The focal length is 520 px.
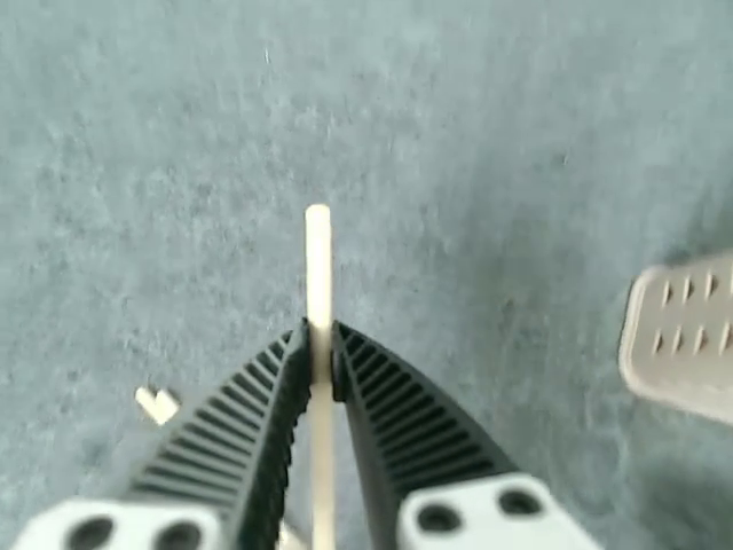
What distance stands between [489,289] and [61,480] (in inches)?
8.74

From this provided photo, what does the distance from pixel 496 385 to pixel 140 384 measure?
17.2 cm

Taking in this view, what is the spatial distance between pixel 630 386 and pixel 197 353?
0.217m

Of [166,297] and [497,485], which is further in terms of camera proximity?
[166,297]

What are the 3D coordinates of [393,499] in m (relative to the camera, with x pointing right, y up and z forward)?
(0.005, -0.035, 0.079)

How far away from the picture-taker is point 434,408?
0.098 m

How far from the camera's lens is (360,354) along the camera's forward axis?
0.120 m

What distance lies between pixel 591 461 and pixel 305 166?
20.5cm

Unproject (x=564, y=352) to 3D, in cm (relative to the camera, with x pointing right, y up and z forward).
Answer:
(10.4, -4.2, 26.3)

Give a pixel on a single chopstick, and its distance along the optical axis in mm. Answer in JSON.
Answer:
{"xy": [317, 264], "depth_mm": 134}

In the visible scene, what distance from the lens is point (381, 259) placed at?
0.258m

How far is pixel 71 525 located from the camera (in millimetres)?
68

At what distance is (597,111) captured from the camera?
0.270 meters

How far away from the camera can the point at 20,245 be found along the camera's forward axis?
0.805ft

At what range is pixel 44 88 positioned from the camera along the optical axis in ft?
0.816

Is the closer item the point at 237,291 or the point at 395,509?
the point at 395,509

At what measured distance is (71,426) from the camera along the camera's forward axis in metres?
0.243
